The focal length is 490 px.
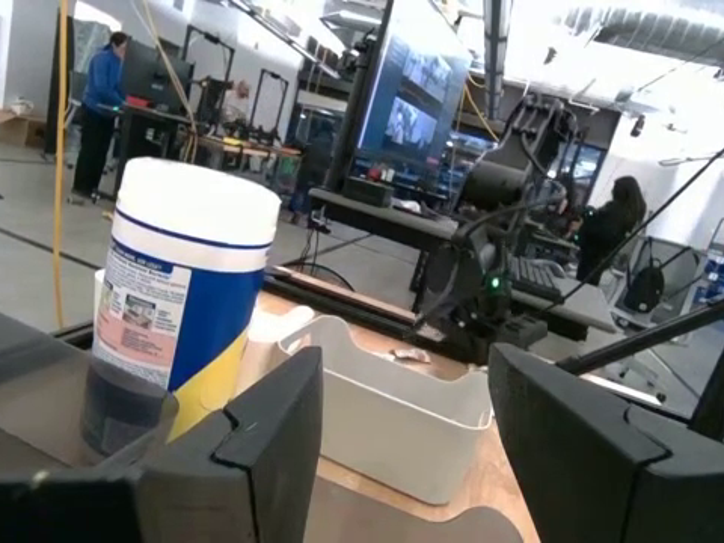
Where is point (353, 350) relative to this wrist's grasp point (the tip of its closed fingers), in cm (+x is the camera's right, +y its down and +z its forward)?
(-1.8, 6.4, 40.8)

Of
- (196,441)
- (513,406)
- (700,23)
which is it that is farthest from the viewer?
(700,23)

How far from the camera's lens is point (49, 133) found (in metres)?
4.764

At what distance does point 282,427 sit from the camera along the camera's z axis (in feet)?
0.232

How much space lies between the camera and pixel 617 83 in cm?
467.4

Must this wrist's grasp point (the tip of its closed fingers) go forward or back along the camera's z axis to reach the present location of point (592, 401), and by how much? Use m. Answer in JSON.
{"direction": "back", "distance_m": 0.034}

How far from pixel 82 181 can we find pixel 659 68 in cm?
522.0

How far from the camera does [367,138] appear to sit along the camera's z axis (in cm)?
98.2

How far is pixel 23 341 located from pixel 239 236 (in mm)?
207

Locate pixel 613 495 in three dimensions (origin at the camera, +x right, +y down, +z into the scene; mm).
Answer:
(33, 29, 63)

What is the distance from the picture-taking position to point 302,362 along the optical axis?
0.310ft

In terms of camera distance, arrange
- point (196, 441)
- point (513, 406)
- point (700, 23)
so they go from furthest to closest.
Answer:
point (700, 23)
point (513, 406)
point (196, 441)

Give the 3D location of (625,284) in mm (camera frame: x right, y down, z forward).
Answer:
(2088, 102, 3871)

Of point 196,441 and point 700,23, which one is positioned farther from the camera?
point 700,23

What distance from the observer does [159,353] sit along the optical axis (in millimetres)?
268

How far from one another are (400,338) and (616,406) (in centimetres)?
69.7

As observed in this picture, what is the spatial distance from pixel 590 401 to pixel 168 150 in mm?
4219

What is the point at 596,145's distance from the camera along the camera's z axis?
480.1 centimetres

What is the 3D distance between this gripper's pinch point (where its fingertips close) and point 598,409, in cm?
4.5

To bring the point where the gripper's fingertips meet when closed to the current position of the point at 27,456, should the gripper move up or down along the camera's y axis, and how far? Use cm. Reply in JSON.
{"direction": "down", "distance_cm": 10.3}

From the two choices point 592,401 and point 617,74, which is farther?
point 617,74

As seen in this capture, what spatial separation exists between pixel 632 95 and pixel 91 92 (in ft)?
15.604

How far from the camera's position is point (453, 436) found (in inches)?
14.75

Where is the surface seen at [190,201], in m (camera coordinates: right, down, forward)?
(-0.084, -0.035, 0.240)

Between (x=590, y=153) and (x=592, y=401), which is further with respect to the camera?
(x=590, y=153)

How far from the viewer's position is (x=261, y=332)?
1.492 ft

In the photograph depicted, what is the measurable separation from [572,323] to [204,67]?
4.531 meters
